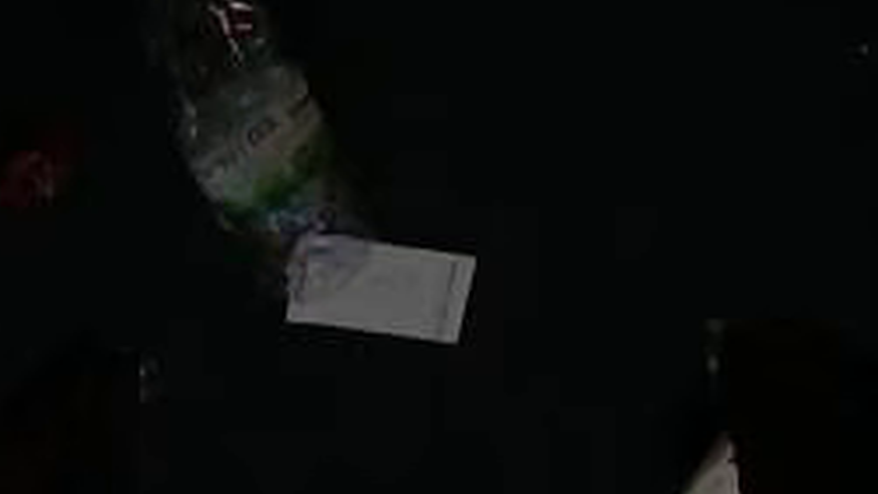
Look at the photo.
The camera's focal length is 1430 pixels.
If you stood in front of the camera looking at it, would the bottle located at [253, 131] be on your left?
no
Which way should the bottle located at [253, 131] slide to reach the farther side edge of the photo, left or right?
right
